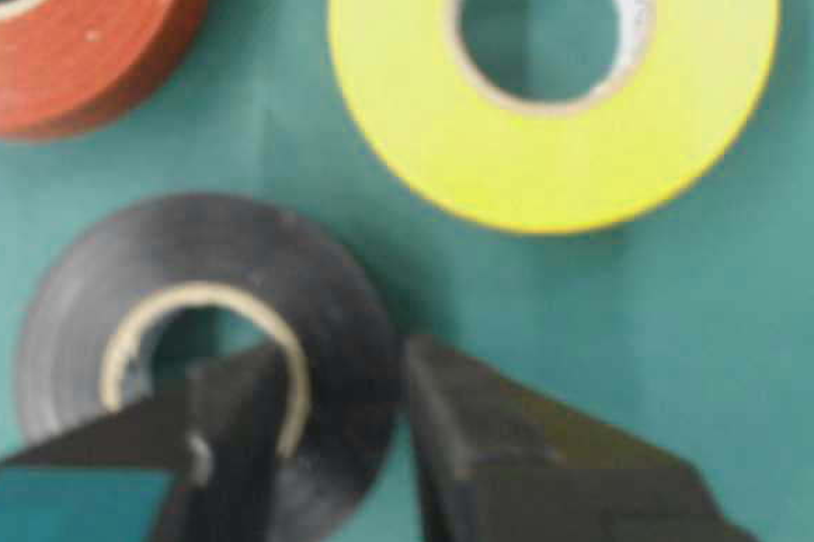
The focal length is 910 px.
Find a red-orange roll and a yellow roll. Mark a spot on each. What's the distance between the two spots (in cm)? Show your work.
Red-orange roll: pixel (48, 62), depth ≈ 16.0 cm
Yellow roll: pixel (515, 164), depth ≈ 15.6 cm
Offset in the image plane ≈ 8.4 cm
Depth offset = 16.0 - 15.6 = 0.4 cm
Total distance = √(offset in the image plane² + depth offset²) = √(8.4² + 0.4²) = 8.4 cm
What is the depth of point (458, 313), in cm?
17.6
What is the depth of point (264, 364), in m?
0.14
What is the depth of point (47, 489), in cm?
8.4
